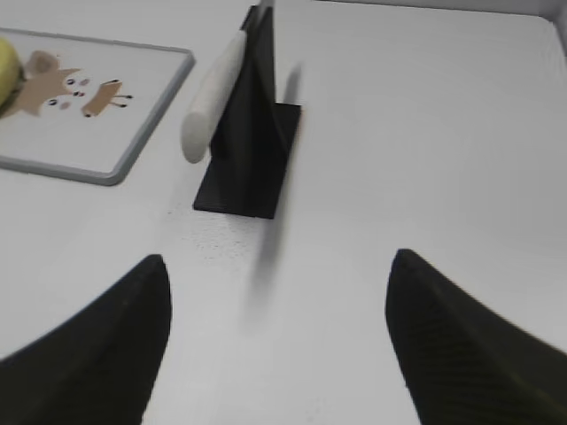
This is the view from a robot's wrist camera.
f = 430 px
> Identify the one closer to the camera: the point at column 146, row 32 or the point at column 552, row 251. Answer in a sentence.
Pretty sure it's the point at column 552, row 251.
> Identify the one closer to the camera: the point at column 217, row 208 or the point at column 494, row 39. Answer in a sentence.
Pretty sure it's the point at column 217, row 208.
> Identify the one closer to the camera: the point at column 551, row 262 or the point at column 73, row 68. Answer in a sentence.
Pretty sure it's the point at column 551, row 262.
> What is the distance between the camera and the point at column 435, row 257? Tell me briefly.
Depth: 14.6 inches.
